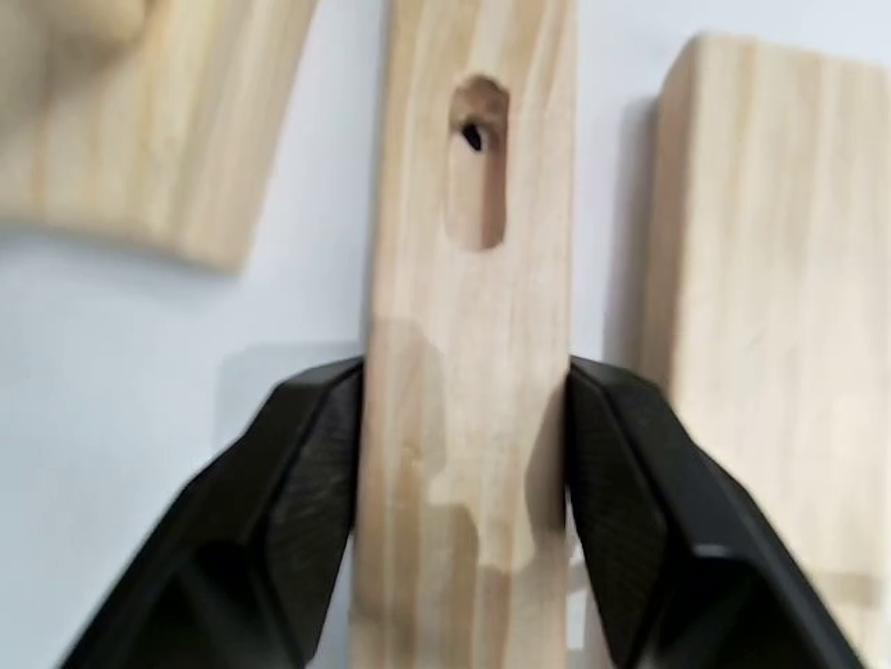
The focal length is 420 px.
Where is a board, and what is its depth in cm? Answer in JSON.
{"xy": [460, 563], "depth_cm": 7.6}
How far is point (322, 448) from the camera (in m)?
0.067
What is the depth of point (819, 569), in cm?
8.8
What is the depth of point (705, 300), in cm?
9.2
